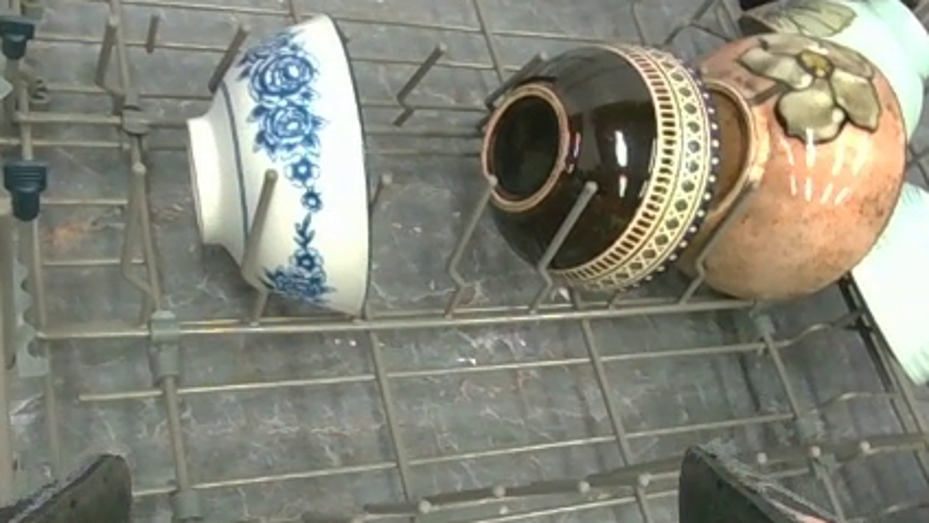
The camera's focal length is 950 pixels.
**Question:** how far forward must the claw go to be level with the white bowl at column 279, row 123
No need to be exact.
**Answer:** about 19 cm

**Question:** How far across, left or right, is the white bowl at column 279, row 123 from the jaws? No need to be exact.
**Answer:** 4 cm to the left

